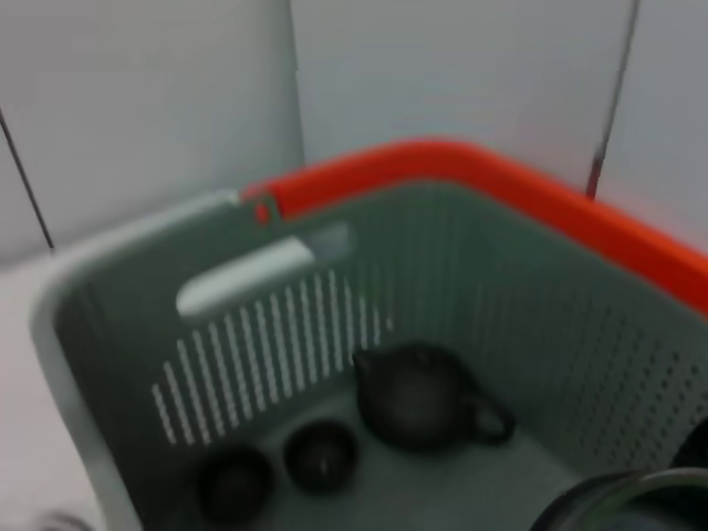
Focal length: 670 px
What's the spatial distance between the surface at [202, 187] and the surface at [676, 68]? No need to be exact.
53 cm

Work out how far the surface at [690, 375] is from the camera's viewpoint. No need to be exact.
33 cm

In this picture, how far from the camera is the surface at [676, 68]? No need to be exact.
30 cm

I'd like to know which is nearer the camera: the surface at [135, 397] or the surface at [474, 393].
the surface at [135, 397]

